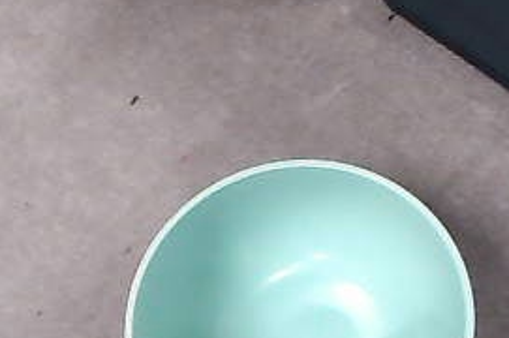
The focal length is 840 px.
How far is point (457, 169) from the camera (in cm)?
34.5
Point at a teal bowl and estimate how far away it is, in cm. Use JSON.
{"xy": [303, 314], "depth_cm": 34.5}
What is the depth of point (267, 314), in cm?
34.8
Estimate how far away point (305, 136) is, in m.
0.371
